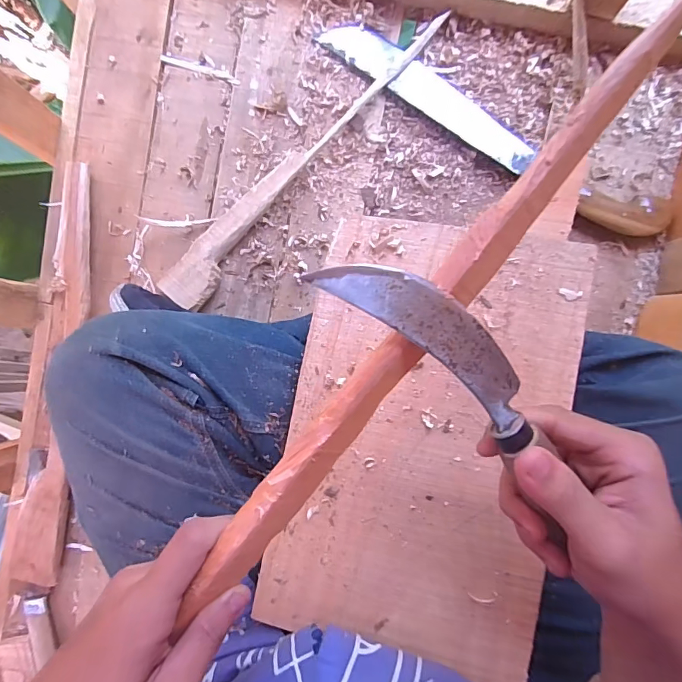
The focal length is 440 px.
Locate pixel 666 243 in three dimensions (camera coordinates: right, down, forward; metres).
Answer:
(0.366, -0.109, 0.515)

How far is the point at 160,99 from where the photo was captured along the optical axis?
51.9 cm

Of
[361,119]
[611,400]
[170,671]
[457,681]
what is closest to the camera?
[170,671]

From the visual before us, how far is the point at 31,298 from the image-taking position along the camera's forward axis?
51.8 centimetres

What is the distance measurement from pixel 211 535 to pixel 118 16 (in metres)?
0.585

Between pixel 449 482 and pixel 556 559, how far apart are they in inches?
4.41

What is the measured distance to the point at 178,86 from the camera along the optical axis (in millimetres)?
519

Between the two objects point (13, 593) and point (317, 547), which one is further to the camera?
point (13, 593)

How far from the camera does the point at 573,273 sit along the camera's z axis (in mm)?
336

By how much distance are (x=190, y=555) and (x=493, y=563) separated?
0.726ft

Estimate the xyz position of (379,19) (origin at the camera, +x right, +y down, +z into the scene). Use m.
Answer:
(0.042, -0.358, 0.508)

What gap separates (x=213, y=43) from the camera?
516 mm

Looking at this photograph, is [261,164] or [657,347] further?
[261,164]

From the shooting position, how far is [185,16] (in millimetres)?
513

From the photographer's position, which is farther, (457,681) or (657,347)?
(657,347)

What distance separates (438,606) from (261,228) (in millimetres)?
420

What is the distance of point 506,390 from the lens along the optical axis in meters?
0.197

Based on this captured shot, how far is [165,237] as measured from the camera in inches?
20.78

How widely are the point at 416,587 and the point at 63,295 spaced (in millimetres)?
494

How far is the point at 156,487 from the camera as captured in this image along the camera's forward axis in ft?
1.062

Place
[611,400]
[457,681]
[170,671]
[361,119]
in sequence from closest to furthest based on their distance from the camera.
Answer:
[170,671] → [457,681] → [611,400] → [361,119]

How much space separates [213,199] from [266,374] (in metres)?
0.268

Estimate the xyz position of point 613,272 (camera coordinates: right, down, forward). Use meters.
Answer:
(0.312, -0.078, 0.521)
